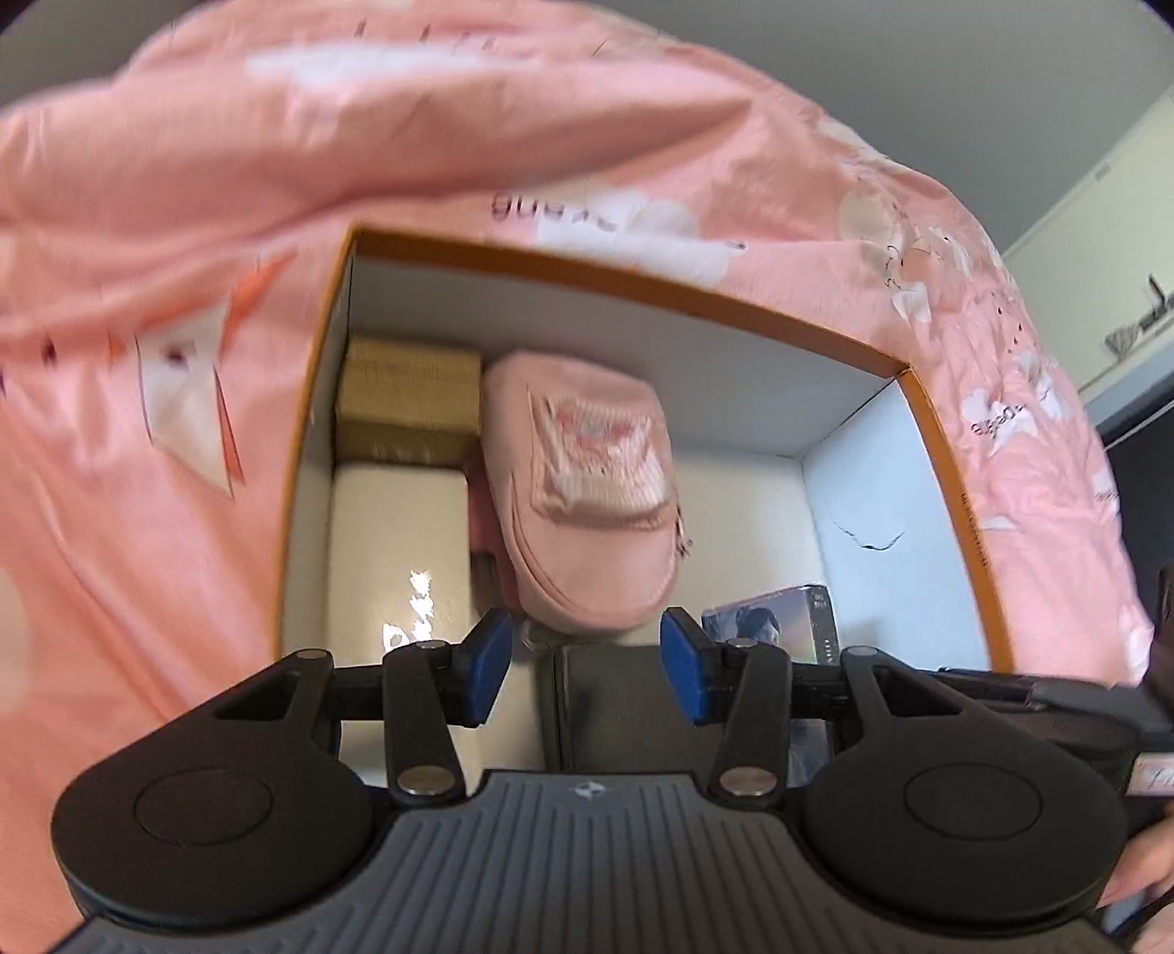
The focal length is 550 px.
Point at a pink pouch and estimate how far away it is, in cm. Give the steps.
Location: (588, 507)
Edge pixels: (561, 356), (606, 634)
Size in pixels = √((606 - 561)² + (634 - 356)²) = 282 px
Physical size ≈ 12.0 cm
Depth = focal length × physical size / size in pixels = 550 × 12.0 / 282 = 23.4 cm
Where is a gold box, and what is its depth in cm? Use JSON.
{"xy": [408, 397], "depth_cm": 20.4}
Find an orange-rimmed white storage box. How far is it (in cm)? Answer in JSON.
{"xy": [947, 470], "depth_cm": 24.8}
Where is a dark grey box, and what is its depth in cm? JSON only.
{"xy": [617, 705], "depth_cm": 20.4}
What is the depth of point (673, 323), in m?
0.232
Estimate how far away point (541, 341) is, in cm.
23.2
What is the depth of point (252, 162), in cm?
21.9
